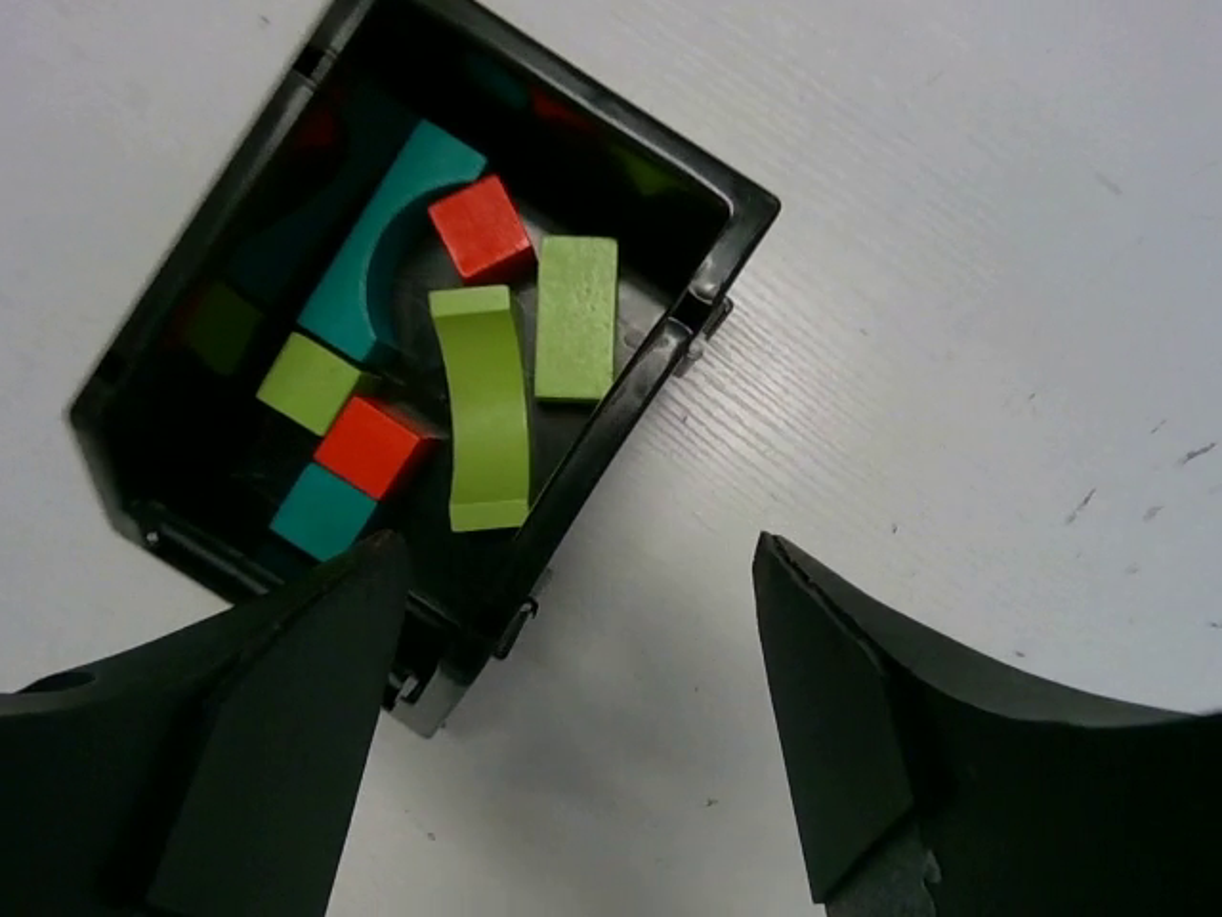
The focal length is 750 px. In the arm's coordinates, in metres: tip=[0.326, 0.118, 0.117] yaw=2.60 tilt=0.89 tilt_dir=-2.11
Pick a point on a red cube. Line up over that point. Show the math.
Red cube: pixel (478, 220)
Going straight down, the gripper lands at: (594, 519)
Error right in the picture ≈ -0.035 m
Error up in the picture ≈ 0.092 m
Picture right, in the arm's axes = (cos(yaw), sin(yaw)) = (cos(2.60), sin(2.60)) = (-0.857, 0.516)
Picture up, in the arm's axes = (-sin(yaw), cos(yaw)) = (-0.516, -0.857)
Move = error right × picture right + error up × picture up = -0.035 × (-0.857, 0.516) + 0.092 × (-0.516, -0.857) = (-0.017, -0.097) m
Target = tip + move = (0.326, 0.118) + (-0.017, -0.097) = (0.309, 0.021) m
Distance to move = √((-0.017)² + (-0.097)²) = 0.098 m
Lined up to begin with (within 0.02 m)? 0.098 ≥ 0.02, so no
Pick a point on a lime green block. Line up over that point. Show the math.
Lime green block: pixel (478, 329)
Going straight down, the gripper lands at: (594, 519)
Error right in the picture ≈ -0.036 m
Error up in the picture ≈ 0.059 m
Picture right, in the arm's axes = (cos(yaw), sin(yaw)) = (cos(2.60), sin(2.60)) = (-0.857, 0.516)
Picture up, in the arm's axes = (-sin(yaw), cos(yaw)) = (-0.516, -0.857)
Move = error right × picture right + error up × picture up = -0.036 × (-0.857, 0.516) + 0.059 × (-0.516, -0.857) = (0.000, -0.069) m
Target = tip + move = (0.326, 0.118) + (0.000, -0.069) = (0.326, 0.049) m
Distance to move = √(0.000² + (-0.069)²) = 0.069 m
Lined up to begin with (within 0.02 m)? 0.069 ≥ 0.02, so no
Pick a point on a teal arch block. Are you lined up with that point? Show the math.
Teal arch block: pixel (346, 314)
Going straight down, the gripper lands at: (594, 519)
Error right in the picture ≈ -0.075 m
Error up in the picture ≈ 0.063 m
Picture right, in the arm's axes = (cos(yaw), sin(yaw)) = (cos(2.60), sin(2.60)) = (-0.857, 0.516)
Picture up, in the arm's axes = (-sin(yaw), cos(yaw)) = (-0.516, -0.857)
Move = error right × picture right + error up × picture up = -0.075 × (-0.857, 0.516) + 0.063 × (-0.516, -0.857) = (0.032, -0.093) m
Target = tip + move = (0.326, 0.118) + (0.032, -0.093) = (0.358, 0.025) m
Distance to move = √(0.032² + (-0.093)²) = 0.098 m
Lined up (within 0.02 m)? 0.098 ≥ 0.02, so no
